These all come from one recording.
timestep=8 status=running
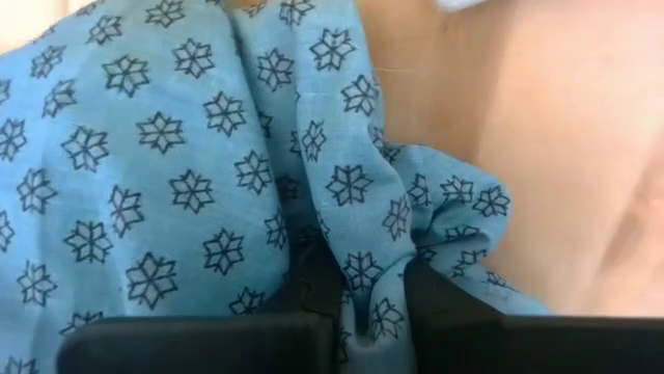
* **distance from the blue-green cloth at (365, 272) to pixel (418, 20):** 2.7 in.
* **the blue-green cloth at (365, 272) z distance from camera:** 3.2 in.
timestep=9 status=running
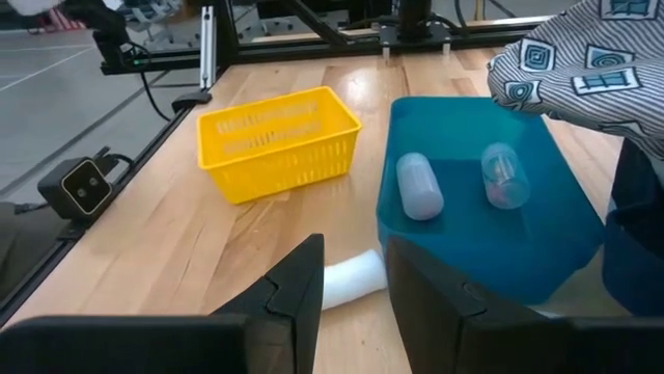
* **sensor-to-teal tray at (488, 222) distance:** 11.2 in.
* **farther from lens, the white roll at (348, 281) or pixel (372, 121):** Pixel (372, 121).
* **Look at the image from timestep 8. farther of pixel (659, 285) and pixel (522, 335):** Pixel (659, 285).
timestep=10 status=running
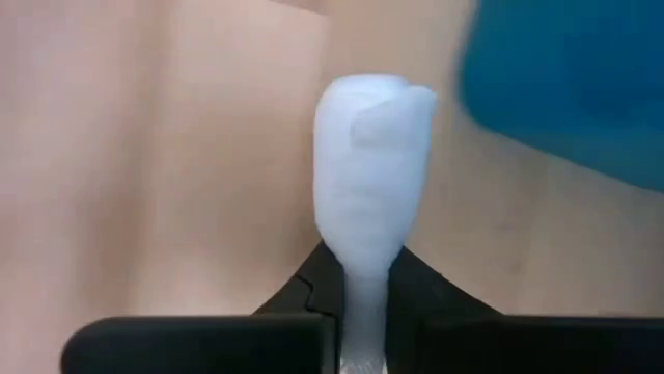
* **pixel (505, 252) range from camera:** 4.8 in.
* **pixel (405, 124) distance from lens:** 3.4 in.
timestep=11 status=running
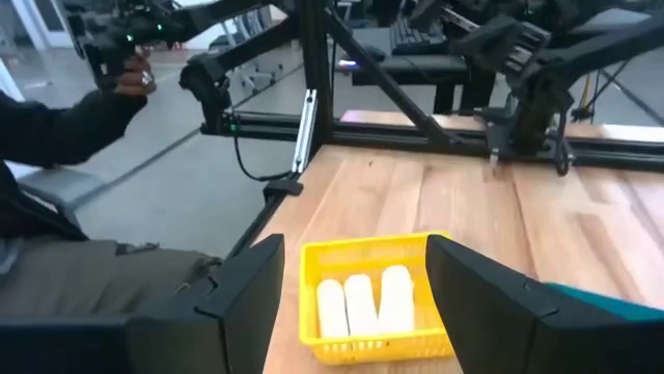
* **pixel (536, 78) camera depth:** 18.6 in.
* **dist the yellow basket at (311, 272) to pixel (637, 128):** 26.7 in.
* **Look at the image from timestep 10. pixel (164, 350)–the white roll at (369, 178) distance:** 2.4 in.
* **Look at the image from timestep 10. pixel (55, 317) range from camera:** 3.7 in.
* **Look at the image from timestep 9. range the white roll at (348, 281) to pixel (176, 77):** 25.5 in.
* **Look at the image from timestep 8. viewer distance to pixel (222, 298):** 3.4 in.
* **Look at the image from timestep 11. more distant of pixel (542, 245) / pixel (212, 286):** Pixel (542, 245).
